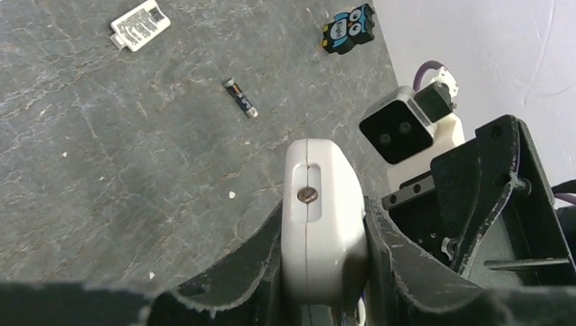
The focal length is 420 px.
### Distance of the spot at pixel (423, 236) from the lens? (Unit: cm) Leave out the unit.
25.7

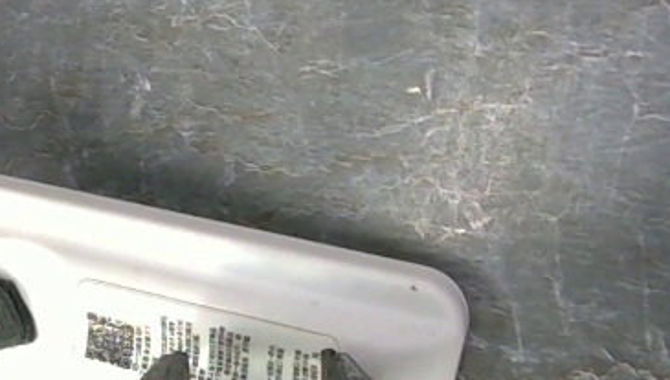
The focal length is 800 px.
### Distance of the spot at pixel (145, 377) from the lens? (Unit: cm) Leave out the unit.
12.4

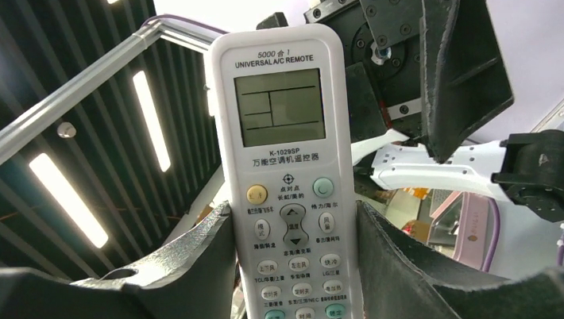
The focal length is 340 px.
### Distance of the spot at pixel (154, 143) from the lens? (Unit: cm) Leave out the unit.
349.0

